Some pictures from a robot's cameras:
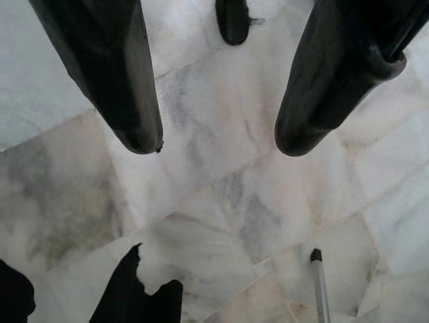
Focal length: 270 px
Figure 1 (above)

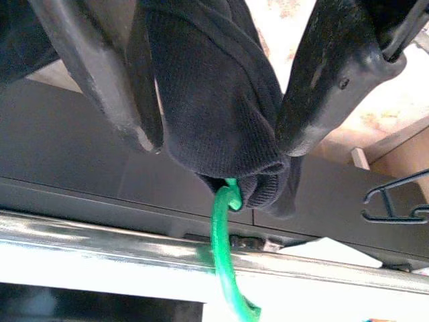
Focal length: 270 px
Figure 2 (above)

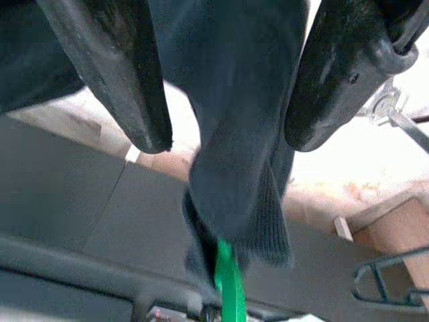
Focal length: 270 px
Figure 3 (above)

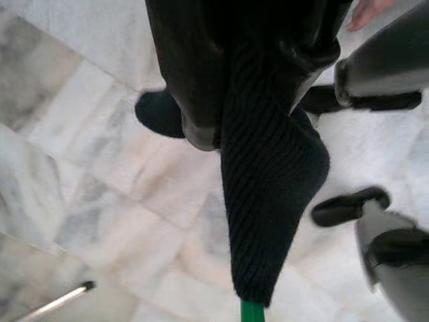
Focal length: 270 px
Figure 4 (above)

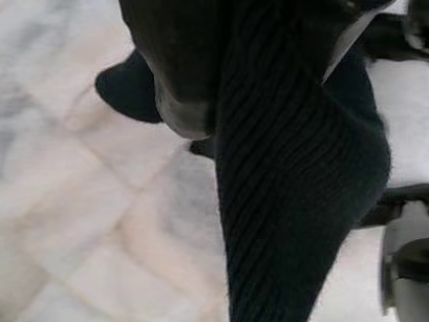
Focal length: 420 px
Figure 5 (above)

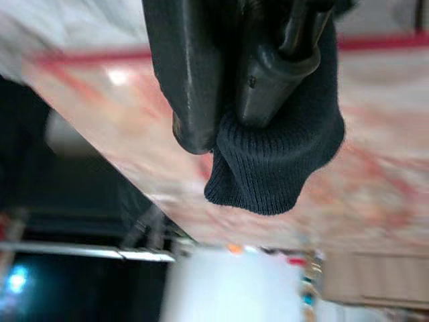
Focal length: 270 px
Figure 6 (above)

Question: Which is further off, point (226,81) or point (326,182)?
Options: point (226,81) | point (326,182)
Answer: point (326,182)

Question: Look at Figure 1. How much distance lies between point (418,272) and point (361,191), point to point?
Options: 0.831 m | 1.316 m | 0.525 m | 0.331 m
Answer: 0.331 m

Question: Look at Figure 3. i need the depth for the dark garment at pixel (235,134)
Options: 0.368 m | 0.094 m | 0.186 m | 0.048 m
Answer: 0.094 m

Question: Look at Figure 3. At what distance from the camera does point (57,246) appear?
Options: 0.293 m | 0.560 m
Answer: 0.560 m

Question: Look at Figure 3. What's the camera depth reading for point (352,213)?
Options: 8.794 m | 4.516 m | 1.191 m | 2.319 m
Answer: 1.191 m

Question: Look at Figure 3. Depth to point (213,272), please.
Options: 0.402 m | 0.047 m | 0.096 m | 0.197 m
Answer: 0.096 m

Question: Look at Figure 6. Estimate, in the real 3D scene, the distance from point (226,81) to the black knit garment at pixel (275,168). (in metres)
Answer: 0.027 m

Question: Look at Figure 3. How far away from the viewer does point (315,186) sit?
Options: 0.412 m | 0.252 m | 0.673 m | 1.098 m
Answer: 1.098 m

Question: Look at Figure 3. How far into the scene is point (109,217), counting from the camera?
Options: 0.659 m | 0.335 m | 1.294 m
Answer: 0.659 m

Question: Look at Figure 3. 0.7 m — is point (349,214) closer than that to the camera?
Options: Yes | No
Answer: No

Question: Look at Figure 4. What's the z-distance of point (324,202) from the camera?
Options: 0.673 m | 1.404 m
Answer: 0.673 m

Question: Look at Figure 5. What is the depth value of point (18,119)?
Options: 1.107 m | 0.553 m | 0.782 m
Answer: 0.782 m

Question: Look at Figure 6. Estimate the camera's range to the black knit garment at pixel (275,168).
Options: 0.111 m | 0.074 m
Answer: 0.074 m

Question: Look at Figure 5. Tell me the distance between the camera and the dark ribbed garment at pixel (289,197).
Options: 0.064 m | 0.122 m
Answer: 0.064 m

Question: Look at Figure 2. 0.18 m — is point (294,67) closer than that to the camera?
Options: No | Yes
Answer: Yes

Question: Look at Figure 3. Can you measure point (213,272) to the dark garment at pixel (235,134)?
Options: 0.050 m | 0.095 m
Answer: 0.050 m

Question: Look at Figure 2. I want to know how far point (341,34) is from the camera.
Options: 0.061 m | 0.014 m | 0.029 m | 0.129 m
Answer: 0.061 m

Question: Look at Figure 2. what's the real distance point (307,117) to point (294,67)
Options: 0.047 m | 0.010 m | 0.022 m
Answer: 0.022 m

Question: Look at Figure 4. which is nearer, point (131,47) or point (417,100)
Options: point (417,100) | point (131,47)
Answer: point (417,100)

